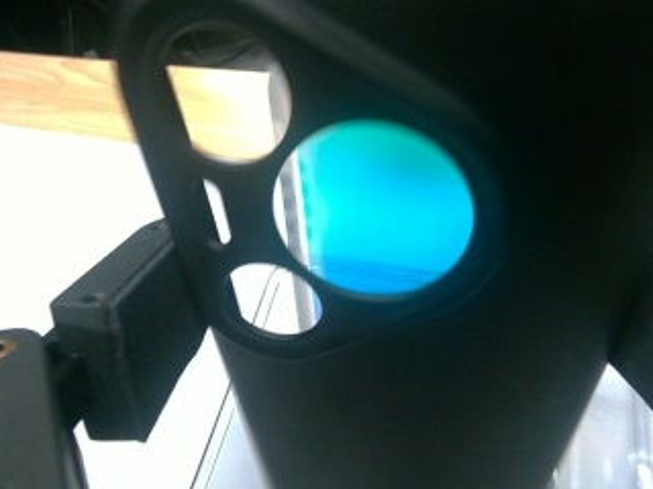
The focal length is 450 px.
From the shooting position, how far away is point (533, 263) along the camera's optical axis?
0.237 ft

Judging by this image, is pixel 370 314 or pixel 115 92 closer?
pixel 370 314

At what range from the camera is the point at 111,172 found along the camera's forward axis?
29.1 cm

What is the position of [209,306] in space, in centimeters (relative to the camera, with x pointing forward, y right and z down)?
(9.0, -2.3, 1.2)

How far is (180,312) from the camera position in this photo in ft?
0.28

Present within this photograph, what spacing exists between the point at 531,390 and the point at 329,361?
0.04m

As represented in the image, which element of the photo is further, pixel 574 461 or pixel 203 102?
pixel 203 102

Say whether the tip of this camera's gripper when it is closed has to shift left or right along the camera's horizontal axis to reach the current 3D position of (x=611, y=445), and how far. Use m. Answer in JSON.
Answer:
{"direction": "right", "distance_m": 0.085}

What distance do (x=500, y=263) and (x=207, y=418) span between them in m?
0.16

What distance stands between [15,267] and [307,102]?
26.7 cm

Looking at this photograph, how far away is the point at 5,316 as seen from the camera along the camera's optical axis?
24.7 centimetres

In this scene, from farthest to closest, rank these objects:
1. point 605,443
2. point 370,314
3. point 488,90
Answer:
1. point 605,443
2. point 370,314
3. point 488,90

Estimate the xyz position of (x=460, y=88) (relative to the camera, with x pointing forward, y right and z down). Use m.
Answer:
(0.062, 0.019, -0.022)

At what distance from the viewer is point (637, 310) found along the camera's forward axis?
0.255ft

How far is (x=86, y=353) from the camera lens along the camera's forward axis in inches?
2.83

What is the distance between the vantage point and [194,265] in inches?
3.39

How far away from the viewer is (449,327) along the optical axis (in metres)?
0.08

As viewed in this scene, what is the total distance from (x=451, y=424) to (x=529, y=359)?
0.073 feet

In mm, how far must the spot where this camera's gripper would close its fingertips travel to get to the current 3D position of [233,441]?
117

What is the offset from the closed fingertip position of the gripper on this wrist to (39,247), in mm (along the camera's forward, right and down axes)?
(157, -183, -5)

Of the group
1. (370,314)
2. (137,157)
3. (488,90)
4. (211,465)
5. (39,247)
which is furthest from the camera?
(137,157)

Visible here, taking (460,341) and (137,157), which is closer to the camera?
(460,341)

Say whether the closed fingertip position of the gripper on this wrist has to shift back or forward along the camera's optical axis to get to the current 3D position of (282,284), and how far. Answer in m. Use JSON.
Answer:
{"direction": "forward", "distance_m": 0.107}

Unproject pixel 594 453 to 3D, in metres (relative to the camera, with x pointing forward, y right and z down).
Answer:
(0.150, 0.095, 0.074)

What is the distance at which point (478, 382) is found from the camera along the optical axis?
0.09m

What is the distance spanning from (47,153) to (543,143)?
339mm
